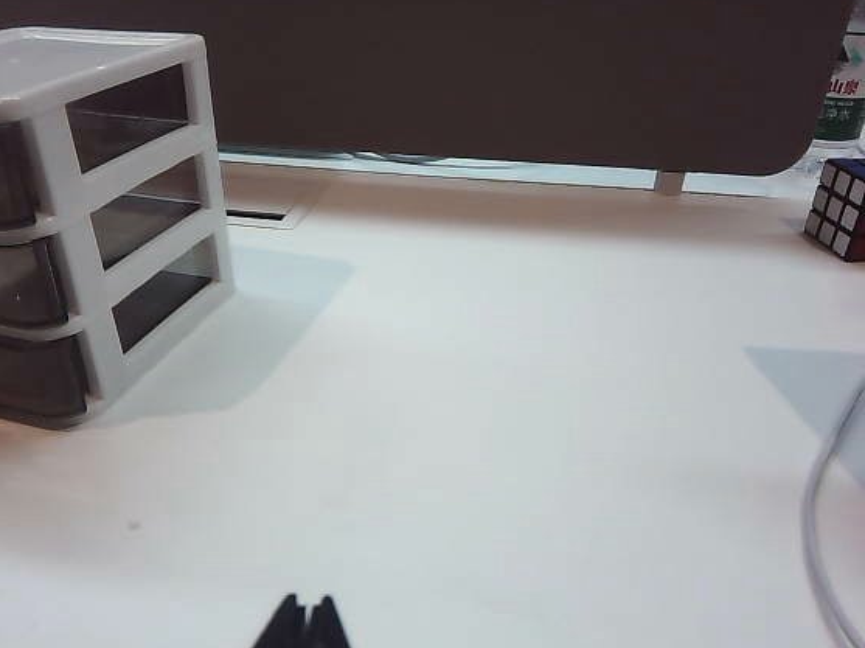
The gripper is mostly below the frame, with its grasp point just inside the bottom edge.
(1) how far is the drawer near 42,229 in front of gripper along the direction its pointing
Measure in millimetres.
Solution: 223 mm
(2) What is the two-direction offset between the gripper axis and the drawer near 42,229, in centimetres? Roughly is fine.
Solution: left by 14 cm, then down by 3 cm
